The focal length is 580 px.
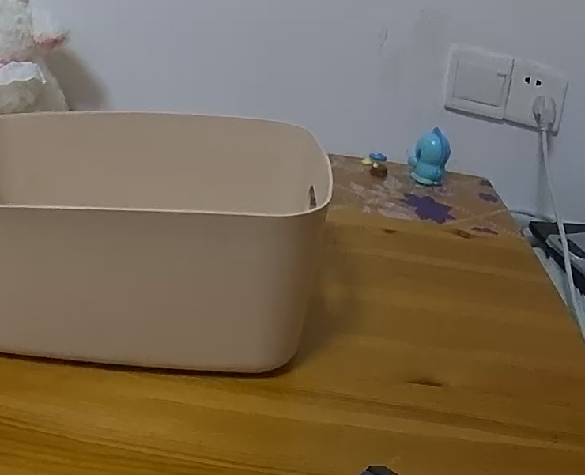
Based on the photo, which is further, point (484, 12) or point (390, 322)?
point (484, 12)

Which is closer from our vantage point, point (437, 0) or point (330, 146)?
point (437, 0)

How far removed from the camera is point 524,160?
800mm

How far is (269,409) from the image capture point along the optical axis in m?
0.349

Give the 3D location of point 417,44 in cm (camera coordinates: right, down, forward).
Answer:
(17.0, -25.4, 74.5)

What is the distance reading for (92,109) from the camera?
2.588ft

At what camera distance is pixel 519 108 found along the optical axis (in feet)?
2.513

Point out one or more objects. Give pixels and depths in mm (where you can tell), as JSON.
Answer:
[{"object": "small blue figurine", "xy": [429, 157], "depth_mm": 727}, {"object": "wooden table", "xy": [180, 428], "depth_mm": 326}, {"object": "beige plastic bin", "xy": [101, 270], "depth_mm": 315}, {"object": "charging cable", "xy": [552, 191]}, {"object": "white plush lamb", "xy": [6, 57], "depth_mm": 654}]

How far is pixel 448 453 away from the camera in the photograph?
334 millimetres

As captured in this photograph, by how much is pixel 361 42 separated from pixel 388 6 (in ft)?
0.199

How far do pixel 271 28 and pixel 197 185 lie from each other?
33.7 cm

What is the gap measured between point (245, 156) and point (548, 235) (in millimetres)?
460

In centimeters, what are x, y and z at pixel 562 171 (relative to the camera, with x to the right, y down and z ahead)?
(39.4, -10.8, 80.3)

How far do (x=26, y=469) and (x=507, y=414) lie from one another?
305 mm

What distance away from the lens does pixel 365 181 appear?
0.725 metres

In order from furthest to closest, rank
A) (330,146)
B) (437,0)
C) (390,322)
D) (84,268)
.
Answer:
(330,146)
(437,0)
(390,322)
(84,268)

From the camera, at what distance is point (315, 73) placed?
765mm

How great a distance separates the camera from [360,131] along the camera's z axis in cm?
79.6
